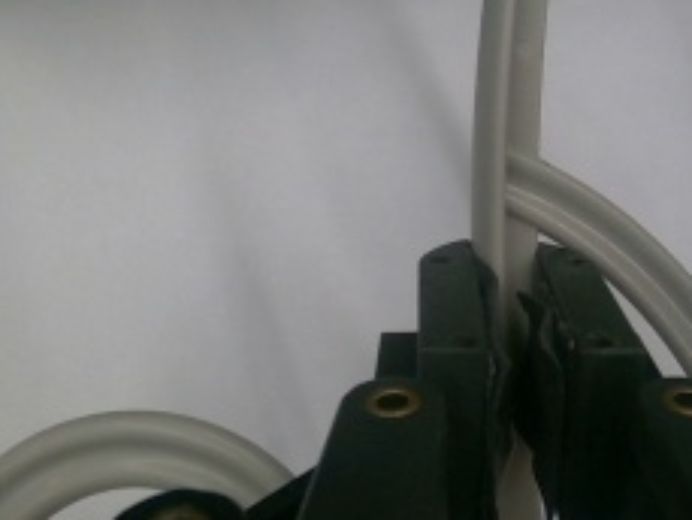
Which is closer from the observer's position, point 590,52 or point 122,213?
point 122,213

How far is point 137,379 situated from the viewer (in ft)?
0.641

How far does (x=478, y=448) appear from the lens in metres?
0.074

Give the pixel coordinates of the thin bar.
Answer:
(503,122)

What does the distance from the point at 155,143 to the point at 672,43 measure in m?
0.201

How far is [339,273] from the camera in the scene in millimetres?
208

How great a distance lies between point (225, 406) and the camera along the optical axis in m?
0.192

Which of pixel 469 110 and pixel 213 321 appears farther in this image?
pixel 469 110

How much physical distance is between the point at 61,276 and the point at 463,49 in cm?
15.7

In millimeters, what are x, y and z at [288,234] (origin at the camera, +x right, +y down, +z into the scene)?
(-17, -8, 213)

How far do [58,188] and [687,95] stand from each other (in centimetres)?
22.6

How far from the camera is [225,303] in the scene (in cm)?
20.4

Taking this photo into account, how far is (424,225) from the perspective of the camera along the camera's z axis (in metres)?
0.215

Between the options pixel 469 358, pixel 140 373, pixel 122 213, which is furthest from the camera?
pixel 122 213

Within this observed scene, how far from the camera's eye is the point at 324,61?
24.1cm

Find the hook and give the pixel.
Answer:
(46, 476)

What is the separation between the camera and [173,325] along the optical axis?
0.662 ft

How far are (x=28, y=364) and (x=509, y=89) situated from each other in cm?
16.5

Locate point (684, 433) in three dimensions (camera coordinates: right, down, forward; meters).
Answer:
(0.033, 0.017, 0.060)
